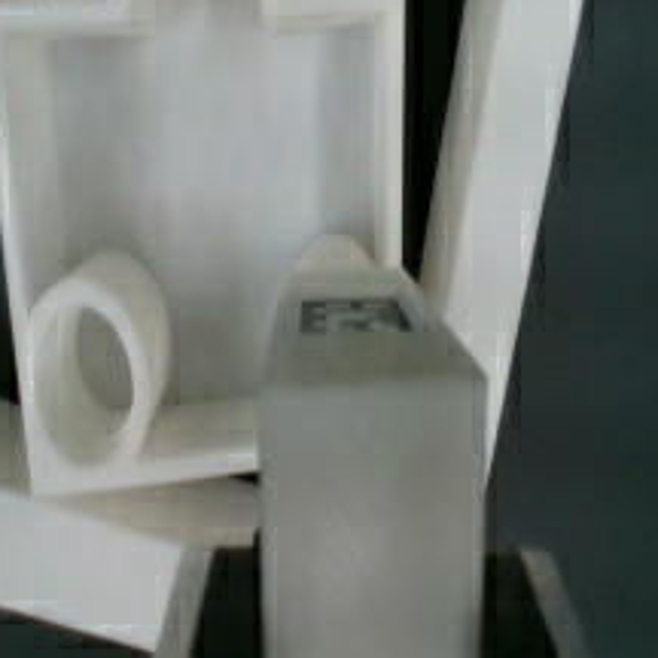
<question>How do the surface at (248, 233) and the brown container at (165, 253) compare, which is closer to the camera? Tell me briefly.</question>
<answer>I can't answer that: there isn't a brown container in the photo.</answer>
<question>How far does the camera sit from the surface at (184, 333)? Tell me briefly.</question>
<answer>Roughly 15.7 cm.</answer>
